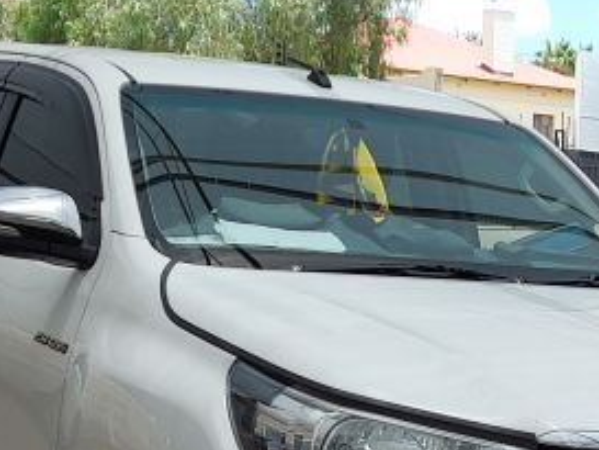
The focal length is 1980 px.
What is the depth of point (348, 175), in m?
5.363
